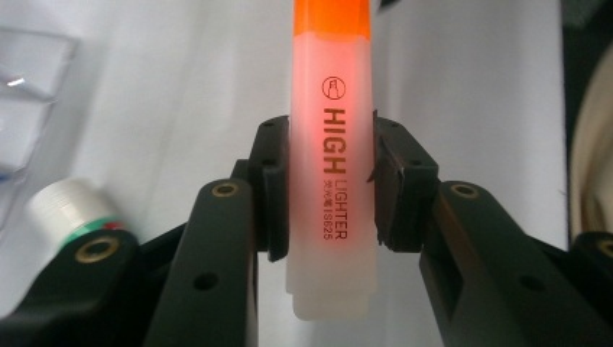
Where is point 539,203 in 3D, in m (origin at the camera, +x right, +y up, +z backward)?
(0.112, -0.014, -0.149)

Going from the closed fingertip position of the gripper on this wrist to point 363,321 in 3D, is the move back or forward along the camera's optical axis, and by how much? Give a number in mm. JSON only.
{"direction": "forward", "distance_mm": 32}

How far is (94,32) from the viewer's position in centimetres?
18.4

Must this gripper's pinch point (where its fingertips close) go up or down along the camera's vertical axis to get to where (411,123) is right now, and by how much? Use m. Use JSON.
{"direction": "up", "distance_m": 0.021}

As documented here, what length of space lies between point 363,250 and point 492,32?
0.161 metres

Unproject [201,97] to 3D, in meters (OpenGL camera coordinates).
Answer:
(-0.057, 0.041, -0.170)

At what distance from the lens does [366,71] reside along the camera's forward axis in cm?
8.8

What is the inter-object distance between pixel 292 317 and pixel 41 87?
186 millimetres

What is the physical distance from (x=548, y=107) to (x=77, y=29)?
0.877 feet

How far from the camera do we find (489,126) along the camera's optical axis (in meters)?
0.160

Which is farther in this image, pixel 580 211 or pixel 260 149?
pixel 580 211

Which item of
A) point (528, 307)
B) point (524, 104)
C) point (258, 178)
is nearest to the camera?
point (528, 307)

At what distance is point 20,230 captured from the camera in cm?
15.6

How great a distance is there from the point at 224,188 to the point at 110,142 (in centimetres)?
12.4

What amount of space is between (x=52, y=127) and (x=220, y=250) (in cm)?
17.0

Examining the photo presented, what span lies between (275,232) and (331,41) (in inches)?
2.10

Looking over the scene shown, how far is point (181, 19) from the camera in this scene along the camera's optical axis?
184 mm

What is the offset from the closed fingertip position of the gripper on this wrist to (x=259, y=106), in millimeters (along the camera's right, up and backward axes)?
(-30, 31, -60)

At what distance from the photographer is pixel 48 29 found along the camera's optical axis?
186mm

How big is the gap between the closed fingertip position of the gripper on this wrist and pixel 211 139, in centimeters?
8.0

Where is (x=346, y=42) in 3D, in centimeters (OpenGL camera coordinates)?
(1.1, 3.6, -8.6)

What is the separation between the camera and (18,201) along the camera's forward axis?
16.0 centimetres

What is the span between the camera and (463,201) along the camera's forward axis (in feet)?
0.237

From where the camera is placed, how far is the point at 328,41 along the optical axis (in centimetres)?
8.6

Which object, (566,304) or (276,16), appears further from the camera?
(276,16)

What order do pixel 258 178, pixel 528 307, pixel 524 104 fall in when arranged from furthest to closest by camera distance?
pixel 524 104
pixel 258 178
pixel 528 307

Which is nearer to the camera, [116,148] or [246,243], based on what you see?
[246,243]
